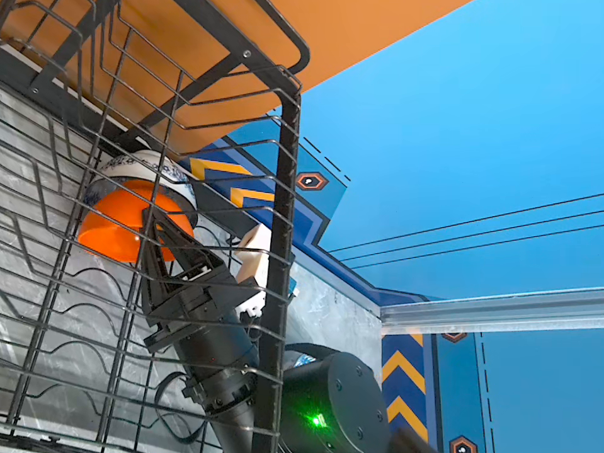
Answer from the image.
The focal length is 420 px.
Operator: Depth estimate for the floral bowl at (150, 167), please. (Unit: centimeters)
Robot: approx. 37.5 cm
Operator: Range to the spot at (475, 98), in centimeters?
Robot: approx. 47.0 cm
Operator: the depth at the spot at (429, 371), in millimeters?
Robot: approx. 915 mm
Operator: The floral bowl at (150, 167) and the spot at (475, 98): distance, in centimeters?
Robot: approx. 32.1 cm
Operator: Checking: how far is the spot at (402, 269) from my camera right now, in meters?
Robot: approx. 0.820 m
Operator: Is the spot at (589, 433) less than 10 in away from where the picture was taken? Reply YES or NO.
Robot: NO
